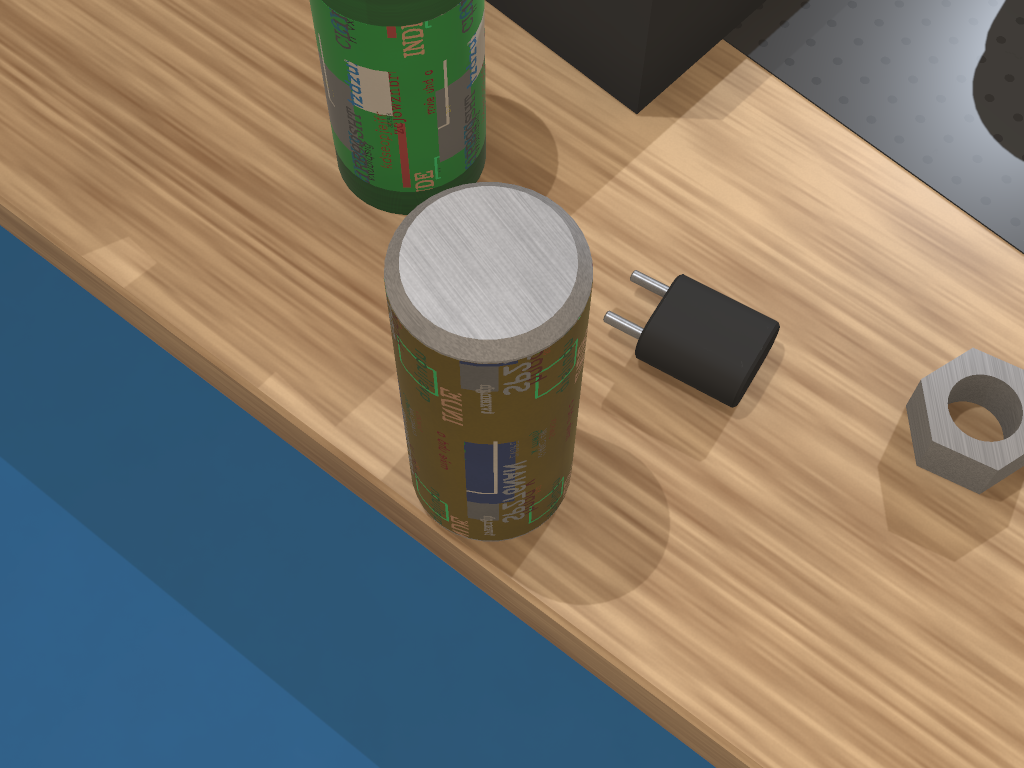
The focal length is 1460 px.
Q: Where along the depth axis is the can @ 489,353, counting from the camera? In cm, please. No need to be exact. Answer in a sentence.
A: In camera coordinates, the can @ 489,353 has a depth of 36 centimetres.
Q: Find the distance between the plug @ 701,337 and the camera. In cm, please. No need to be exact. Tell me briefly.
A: The camera depth at the plug @ 701,337 is 49 centimetres.
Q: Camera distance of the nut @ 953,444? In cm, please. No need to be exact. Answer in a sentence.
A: The estimated depth of the nut @ 953,444 from the camera is 47 centimetres.
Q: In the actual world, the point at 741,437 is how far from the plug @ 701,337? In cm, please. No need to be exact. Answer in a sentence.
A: The distance of the point at 741,437 from the plug @ 701,337 is about 4 centimetres.
